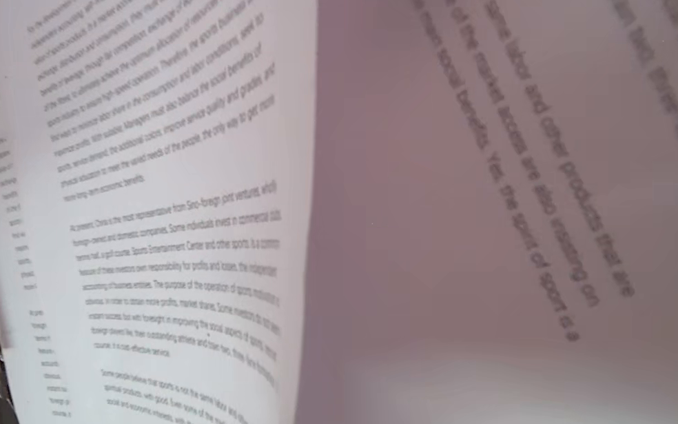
Prompt: Work out whether the surface at (45, 96) or the surface at (565, 160) is the more distant one. Answer in a sentence.
Response: The surface at (45, 96) is farther.

Prompt: Checking: how far is the surface at (484, 7) from my camera right now? Round it. Tell me briefly.
Response: Roughly 4 inches.

Prompt: Are the camera and the surface at (227, 163) less than 3 inches apart? Yes or no?
Response: No

